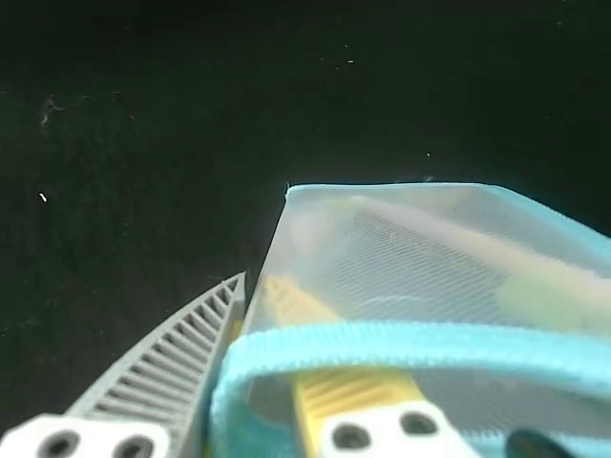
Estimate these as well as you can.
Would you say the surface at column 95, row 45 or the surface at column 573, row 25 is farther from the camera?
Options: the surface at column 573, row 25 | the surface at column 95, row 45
the surface at column 95, row 45
